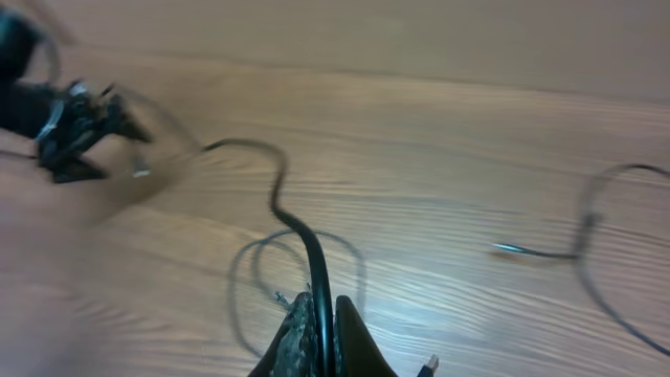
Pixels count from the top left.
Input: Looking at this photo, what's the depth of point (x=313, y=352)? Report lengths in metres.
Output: The depth is 0.063m.
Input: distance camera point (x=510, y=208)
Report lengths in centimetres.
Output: It's about 51.1cm away.
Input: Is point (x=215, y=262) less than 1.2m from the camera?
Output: yep
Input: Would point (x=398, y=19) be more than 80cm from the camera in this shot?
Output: nope
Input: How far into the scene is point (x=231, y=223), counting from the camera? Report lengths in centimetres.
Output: About 56.3cm.
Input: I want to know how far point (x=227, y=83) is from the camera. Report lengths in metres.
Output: It's about 0.734m away.
